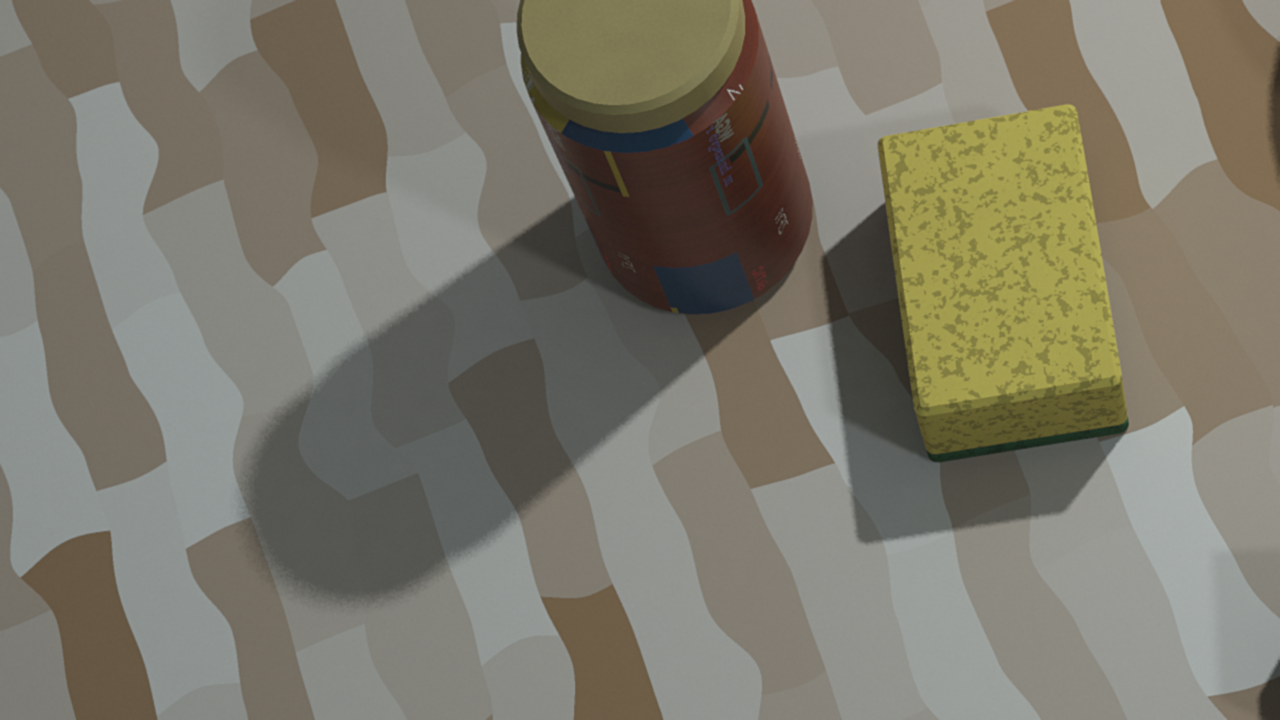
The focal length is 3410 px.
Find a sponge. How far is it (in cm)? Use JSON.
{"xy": [1001, 284], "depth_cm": 101.6}
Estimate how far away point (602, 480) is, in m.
1.06
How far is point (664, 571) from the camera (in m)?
1.04
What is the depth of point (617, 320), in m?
1.08
